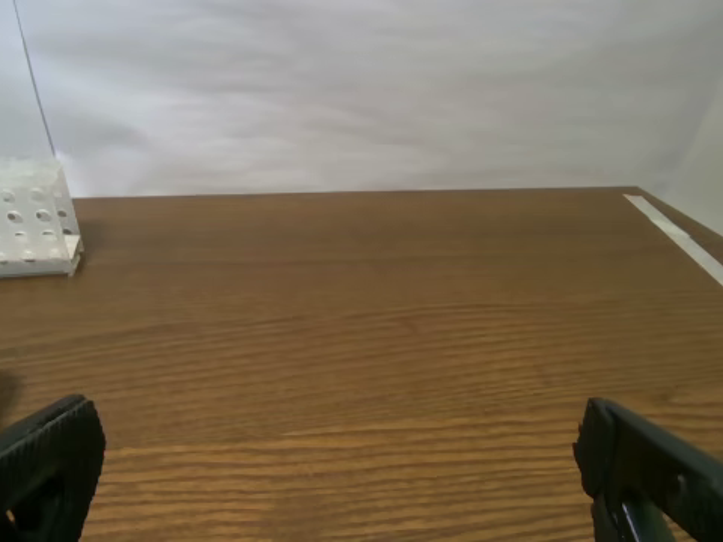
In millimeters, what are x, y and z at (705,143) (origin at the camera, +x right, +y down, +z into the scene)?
(478, -177, 707)

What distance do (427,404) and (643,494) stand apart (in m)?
0.268

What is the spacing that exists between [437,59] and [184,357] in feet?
1.439

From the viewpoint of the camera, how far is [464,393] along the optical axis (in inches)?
13.93

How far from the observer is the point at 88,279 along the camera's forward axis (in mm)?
439

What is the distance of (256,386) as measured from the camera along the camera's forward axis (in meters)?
0.344

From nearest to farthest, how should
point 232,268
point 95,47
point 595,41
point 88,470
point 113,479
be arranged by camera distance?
1. point 88,470
2. point 113,479
3. point 232,268
4. point 95,47
5. point 595,41

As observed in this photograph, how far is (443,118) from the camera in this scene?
620 mm

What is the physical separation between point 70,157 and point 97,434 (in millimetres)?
565

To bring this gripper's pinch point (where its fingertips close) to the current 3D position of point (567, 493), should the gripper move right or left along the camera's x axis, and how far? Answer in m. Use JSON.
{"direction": "right", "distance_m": 0.124}

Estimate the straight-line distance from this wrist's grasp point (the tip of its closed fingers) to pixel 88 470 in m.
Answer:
0.049

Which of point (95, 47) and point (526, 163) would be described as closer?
point (95, 47)

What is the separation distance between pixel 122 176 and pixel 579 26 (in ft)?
1.865

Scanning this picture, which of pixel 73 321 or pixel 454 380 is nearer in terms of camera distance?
pixel 454 380

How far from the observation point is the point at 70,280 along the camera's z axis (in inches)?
17.18

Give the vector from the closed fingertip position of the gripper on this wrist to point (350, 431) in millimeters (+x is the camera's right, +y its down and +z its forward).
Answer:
(-3, 72, 217)

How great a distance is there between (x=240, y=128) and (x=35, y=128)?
0.739 ft

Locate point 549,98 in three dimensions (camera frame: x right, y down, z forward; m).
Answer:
(0.235, -0.217, 0.632)

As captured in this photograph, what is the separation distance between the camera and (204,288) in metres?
0.441

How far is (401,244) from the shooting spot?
1.759ft

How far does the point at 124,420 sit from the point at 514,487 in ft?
0.802

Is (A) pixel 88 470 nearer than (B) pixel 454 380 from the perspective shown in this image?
Yes

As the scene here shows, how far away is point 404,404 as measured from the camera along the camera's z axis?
1.118 ft

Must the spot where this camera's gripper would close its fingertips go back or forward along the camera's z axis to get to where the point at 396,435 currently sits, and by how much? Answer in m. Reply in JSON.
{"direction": "forward", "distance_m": 0.217}

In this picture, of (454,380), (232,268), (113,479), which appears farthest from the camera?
(232,268)

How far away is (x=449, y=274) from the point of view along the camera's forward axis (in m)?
0.491

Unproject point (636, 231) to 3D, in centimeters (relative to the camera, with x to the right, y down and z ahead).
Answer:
(32.9, -4.8, 60.7)
